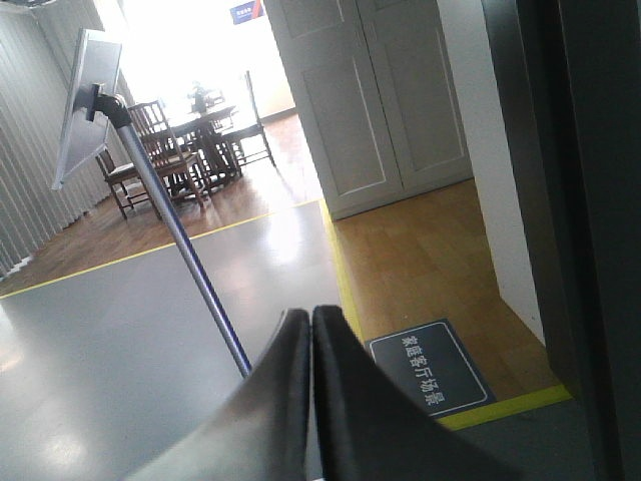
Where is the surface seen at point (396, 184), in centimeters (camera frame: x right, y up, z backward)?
(52.5, 19.9, -287.9)

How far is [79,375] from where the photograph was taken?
7.326 feet

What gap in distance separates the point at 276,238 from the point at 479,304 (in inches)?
57.93

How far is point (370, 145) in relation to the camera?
280.7 centimetres

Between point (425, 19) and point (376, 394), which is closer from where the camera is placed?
point (376, 394)

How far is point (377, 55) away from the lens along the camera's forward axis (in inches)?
103.28

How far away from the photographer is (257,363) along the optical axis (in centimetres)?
9.0

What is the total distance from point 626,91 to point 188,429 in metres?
1.667

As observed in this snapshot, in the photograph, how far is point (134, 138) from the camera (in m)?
0.791

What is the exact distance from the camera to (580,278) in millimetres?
331

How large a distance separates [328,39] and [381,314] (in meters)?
1.486

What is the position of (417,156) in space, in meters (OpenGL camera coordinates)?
(0.635, 0.356, -2.830)

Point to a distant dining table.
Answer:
(205, 124)

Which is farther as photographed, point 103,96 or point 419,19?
point 419,19

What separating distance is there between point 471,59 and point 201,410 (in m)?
1.389

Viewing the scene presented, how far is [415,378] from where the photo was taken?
4.954 feet

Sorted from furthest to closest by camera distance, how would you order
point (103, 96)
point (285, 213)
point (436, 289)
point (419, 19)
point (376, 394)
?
point (285, 213) → point (419, 19) → point (436, 289) → point (103, 96) → point (376, 394)

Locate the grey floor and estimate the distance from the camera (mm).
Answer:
[121, 342], 2393 mm

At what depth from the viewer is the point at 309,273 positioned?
2.394 metres
